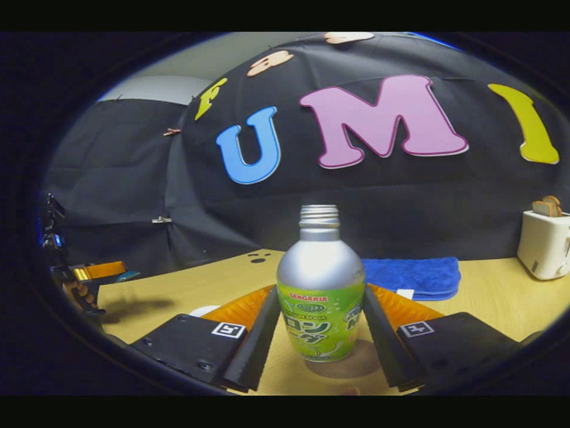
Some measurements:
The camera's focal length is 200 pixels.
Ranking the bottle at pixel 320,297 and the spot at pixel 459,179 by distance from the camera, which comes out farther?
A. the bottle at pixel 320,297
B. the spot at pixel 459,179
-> B. the spot at pixel 459,179
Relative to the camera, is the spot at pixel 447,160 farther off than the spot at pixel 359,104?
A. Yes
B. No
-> B. No
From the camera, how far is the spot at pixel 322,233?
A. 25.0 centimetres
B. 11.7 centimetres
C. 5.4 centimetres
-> B. 11.7 centimetres
